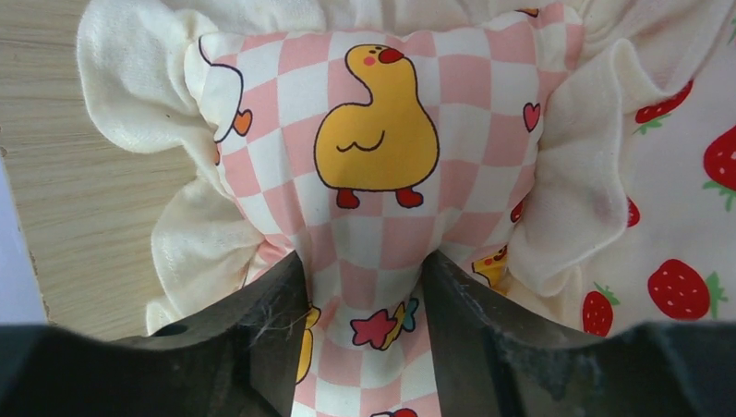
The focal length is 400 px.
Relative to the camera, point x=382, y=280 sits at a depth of 12.6 centimeters.
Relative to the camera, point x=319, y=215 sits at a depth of 11.8 centimeters.
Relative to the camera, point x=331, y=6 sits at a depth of 13.0 centimeters.
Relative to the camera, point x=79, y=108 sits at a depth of 13.5 centimeters.
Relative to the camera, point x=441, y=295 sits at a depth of 11.0 centimeters.
